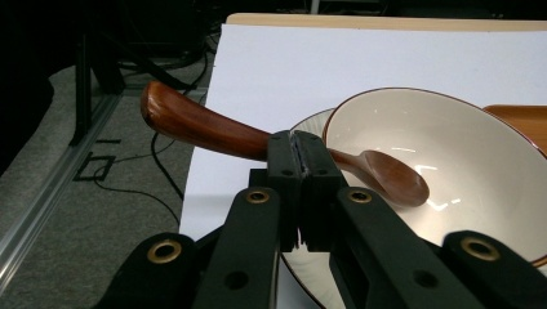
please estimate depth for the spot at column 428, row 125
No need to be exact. The depth is 18 centimeters.
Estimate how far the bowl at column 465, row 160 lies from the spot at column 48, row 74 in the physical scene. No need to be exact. roughly 162 centimeters
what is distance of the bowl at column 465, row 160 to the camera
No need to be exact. It's 17 centimeters away.
